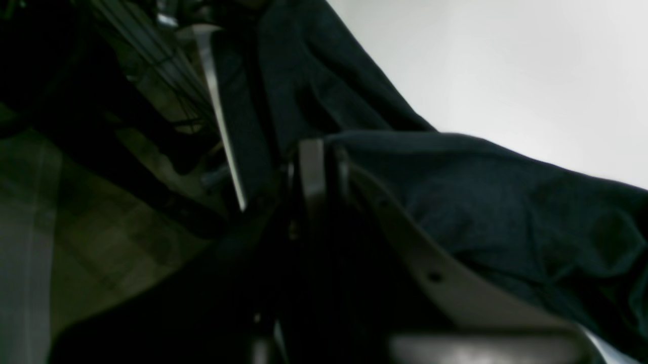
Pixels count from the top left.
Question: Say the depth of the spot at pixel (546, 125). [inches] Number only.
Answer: 7.4

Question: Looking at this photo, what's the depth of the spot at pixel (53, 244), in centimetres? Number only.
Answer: 117.6

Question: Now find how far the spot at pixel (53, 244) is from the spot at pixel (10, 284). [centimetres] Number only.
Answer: 19.1

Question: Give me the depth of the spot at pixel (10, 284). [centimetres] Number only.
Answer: 102.9

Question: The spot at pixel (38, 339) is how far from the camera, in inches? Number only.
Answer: 39.8

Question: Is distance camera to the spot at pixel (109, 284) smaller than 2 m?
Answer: Yes

